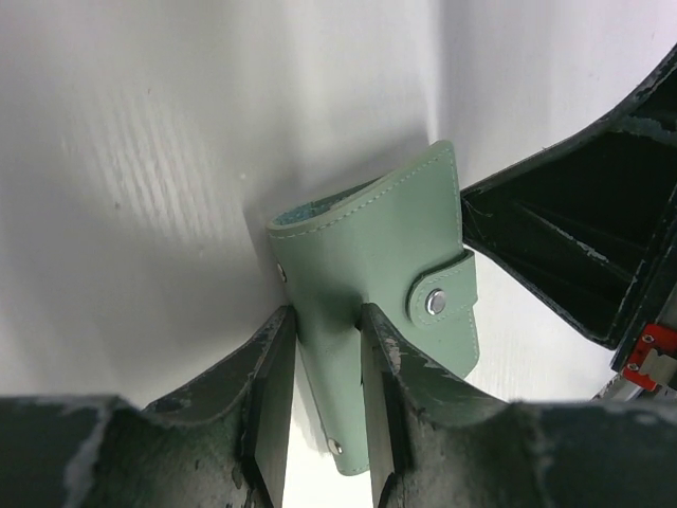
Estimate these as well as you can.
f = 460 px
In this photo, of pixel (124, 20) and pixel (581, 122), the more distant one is pixel (581, 122).
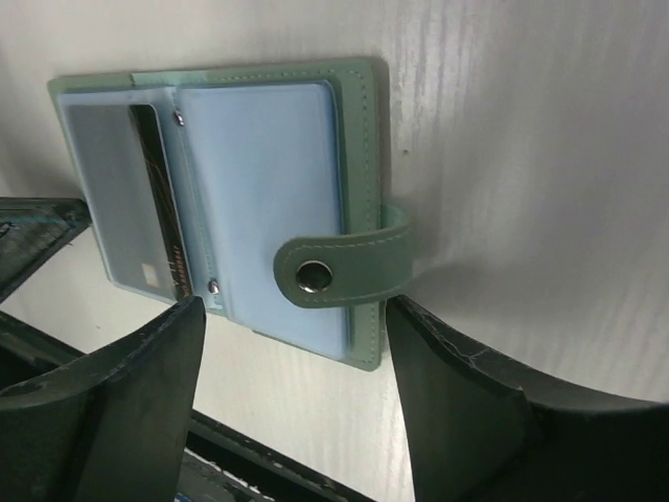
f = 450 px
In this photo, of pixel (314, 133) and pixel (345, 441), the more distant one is pixel (345, 441).
